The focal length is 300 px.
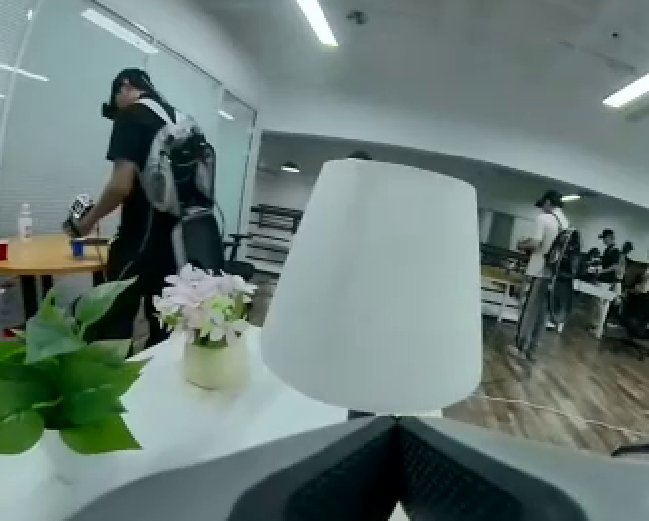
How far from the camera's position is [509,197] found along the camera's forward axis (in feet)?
13.833

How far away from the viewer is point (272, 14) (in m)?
3.029

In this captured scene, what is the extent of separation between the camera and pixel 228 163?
11.883 ft

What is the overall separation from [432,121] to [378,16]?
1.414 meters

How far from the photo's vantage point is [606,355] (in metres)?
2.424

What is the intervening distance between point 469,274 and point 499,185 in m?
5.018

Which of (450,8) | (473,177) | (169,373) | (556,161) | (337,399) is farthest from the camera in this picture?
(473,177)

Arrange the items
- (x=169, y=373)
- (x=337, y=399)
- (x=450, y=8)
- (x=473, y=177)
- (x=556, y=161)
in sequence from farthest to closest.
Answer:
(x=473, y=177)
(x=556, y=161)
(x=450, y=8)
(x=169, y=373)
(x=337, y=399)

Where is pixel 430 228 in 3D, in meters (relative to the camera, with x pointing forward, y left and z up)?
(0.196, -0.073, 0.023)

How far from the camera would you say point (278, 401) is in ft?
1.565

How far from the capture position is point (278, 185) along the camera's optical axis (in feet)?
16.836

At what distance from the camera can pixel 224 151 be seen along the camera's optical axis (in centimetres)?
348.2

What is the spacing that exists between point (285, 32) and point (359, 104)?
1.333 m

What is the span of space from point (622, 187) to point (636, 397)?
272.2 cm

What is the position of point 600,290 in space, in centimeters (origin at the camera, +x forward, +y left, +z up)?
(295.9, -370.8, -39.4)

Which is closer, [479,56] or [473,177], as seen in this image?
[479,56]

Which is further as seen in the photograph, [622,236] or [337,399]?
[622,236]

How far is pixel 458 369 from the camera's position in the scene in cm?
19.8

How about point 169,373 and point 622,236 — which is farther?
point 622,236

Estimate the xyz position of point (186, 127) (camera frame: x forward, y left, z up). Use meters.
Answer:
(1.168, 0.579, 0.538)

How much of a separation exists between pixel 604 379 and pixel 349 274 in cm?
326.6

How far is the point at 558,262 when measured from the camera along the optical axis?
2047mm

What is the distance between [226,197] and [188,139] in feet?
8.668
